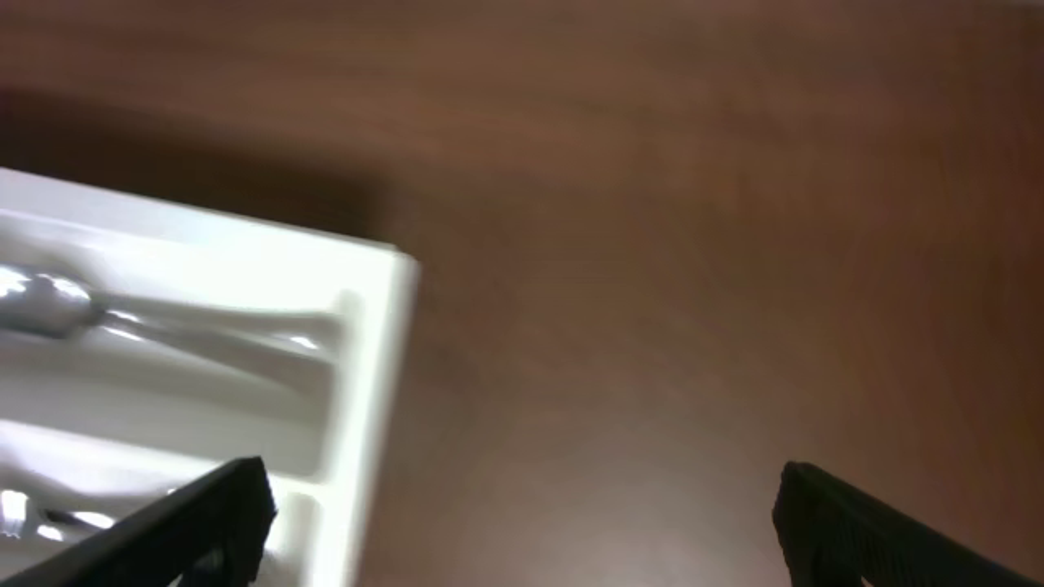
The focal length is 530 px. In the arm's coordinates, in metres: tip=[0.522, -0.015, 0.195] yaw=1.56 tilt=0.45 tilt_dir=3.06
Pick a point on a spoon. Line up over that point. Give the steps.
Spoon: at (53, 308)
Spot straight below the gripper: (507, 360)
Gap right in the picture ≈ -0.244 m
Gap up in the picture ≈ 0.027 m
Picture right, in the arm's axes = (cos(yaw), sin(yaw)) = (cos(1.56), sin(1.56)) = (0.011, 1.000)
Picture up, in the arm's axes = (-sin(yaw), cos(yaw)) = (-1.000, 0.011)
Move = gap right × picture right + gap up × picture up = -0.244 × (0.011, 1.000) + 0.027 × (-1.000, 0.011) = (-0.030, -0.244) m
Target = tip + move = (0.522, -0.015) + (-0.030, -0.244) = (0.492, -0.259) m
Length of the move = √((-0.030)² + (-0.244)²) = 0.246 m
Lined up to begin with (within 0.02 m)? 0.246 ≥ 0.02, so no
